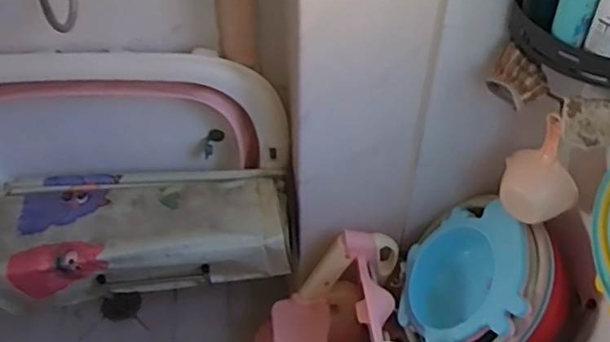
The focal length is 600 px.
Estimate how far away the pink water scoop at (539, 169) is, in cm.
113.8
